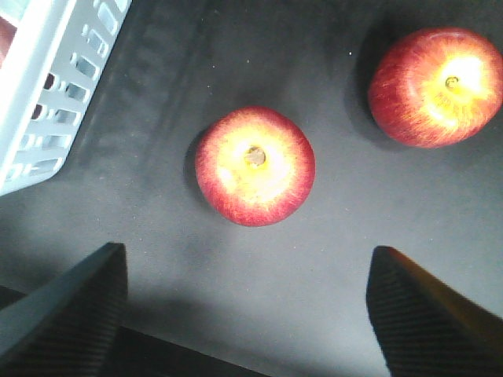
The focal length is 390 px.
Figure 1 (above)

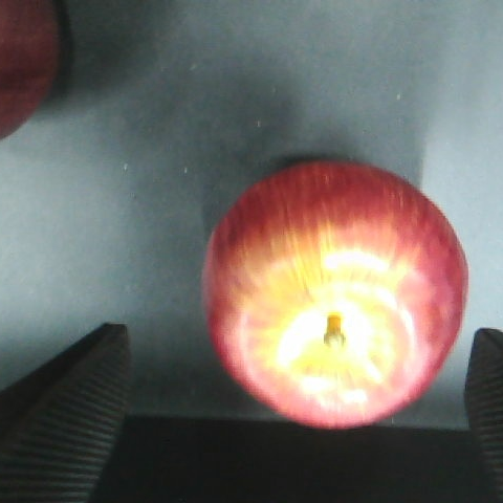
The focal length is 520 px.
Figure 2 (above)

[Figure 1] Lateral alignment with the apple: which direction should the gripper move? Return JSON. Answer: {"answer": "right"}
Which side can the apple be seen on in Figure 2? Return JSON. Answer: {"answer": "right"}
